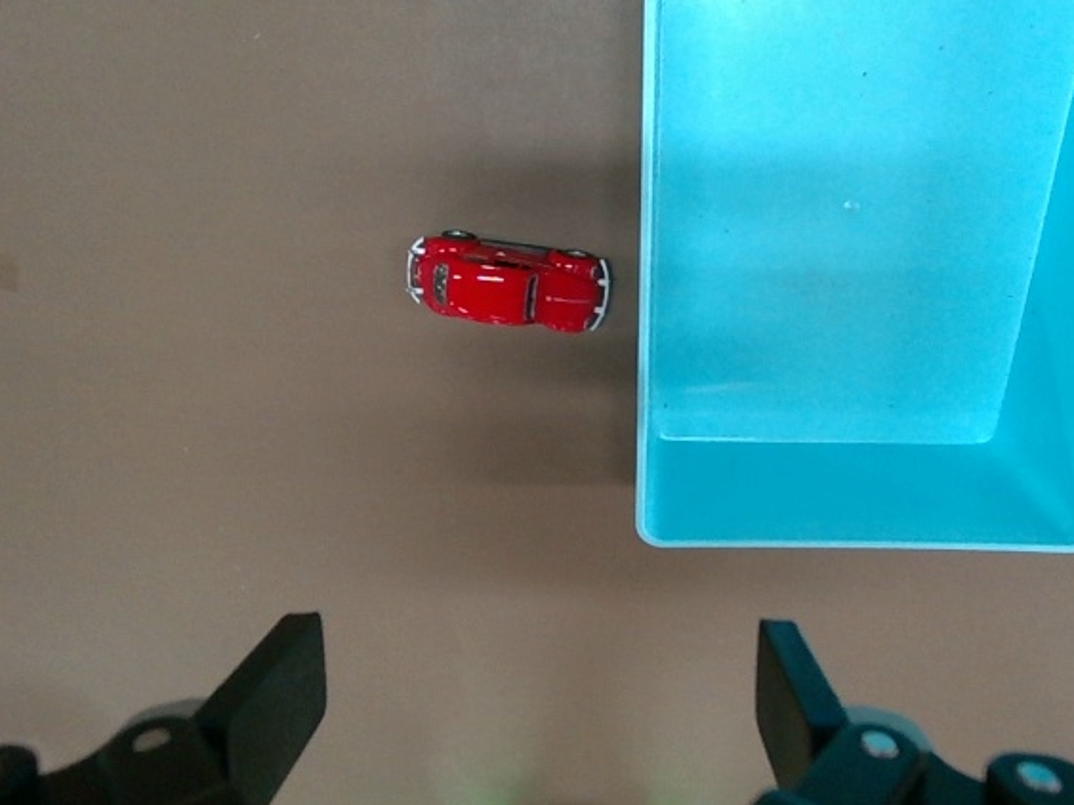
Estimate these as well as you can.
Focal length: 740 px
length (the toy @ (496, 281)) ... 11.2cm
